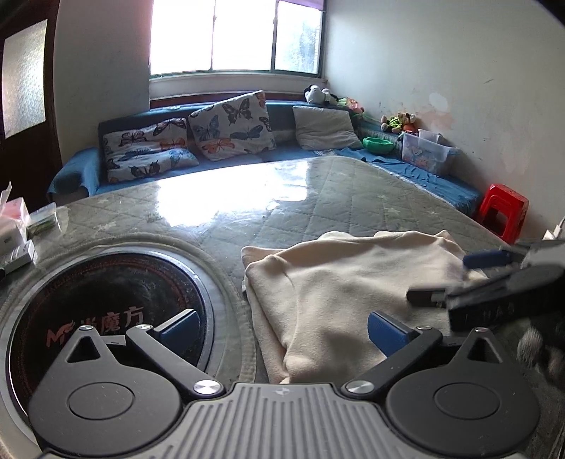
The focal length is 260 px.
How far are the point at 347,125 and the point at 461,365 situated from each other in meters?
2.517

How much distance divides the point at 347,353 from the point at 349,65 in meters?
3.167

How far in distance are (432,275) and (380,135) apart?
7.600 ft

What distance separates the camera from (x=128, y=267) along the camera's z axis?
0.864ft

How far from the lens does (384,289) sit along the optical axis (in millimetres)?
216

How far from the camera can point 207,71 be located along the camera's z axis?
2193 millimetres

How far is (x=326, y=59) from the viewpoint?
104.00 inches

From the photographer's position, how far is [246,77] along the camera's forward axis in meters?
2.342

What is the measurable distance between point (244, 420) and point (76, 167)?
1.505 m

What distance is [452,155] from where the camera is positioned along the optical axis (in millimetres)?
1632

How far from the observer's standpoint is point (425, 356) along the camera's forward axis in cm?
7.3

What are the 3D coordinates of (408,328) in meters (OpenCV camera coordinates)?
(0.052, 0.033, 0.097)

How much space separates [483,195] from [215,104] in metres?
2.121

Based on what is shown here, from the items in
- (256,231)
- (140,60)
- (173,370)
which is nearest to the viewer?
(173,370)

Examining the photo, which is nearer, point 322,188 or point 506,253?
point 506,253

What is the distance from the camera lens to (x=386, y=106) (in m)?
2.180

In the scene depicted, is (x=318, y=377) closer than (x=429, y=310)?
Yes

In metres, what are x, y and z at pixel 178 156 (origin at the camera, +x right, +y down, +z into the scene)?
(-0.672, -0.583, 1.496)

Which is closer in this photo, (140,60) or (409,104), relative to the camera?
(140,60)

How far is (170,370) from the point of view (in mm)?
66

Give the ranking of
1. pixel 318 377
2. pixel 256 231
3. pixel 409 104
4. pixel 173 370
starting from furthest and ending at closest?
pixel 409 104 → pixel 256 231 → pixel 318 377 → pixel 173 370

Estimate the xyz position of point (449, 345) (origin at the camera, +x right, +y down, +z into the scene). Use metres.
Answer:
(0.061, 0.035, 0.078)

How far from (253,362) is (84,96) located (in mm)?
2157
